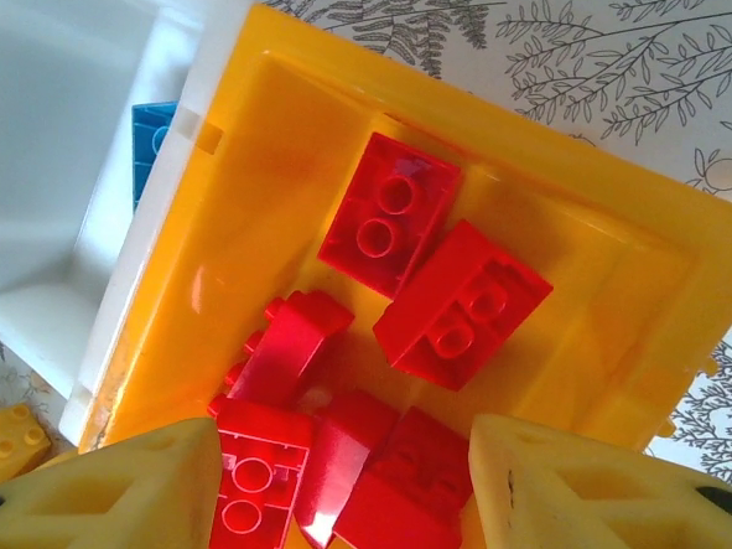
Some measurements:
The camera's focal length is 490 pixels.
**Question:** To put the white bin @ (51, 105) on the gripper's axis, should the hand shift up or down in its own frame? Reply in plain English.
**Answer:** In the end effector's frame, the vertical direction toward the white bin @ (51, 105) is up.

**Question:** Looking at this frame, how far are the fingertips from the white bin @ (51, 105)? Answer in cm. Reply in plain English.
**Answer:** The straight-line distance between the gripper tips and the white bin @ (51, 105) is 18.6cm.

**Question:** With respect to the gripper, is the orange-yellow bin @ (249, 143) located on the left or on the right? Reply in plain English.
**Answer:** Relative to my fingers, the orange-yellow bin @ (249, 143) is on my left.

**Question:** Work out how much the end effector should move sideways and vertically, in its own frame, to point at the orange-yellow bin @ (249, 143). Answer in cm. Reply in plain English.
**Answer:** The alignment correction needed for the orange-yellow bin @ (249, 143) in gripper coordinates is 2.4cm to the left and 4.4cm up.

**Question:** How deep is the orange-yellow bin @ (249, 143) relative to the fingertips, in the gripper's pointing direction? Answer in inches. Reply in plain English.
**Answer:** In the gripper's forward direction, the gap from the tips to the orange-yellow bin @ (249, 143) measures 2.3in.

